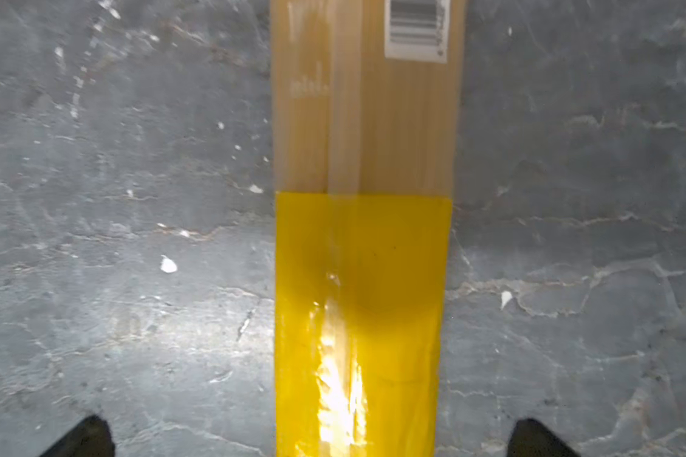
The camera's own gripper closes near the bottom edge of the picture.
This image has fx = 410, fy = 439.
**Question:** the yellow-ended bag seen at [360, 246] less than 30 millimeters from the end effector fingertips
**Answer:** no

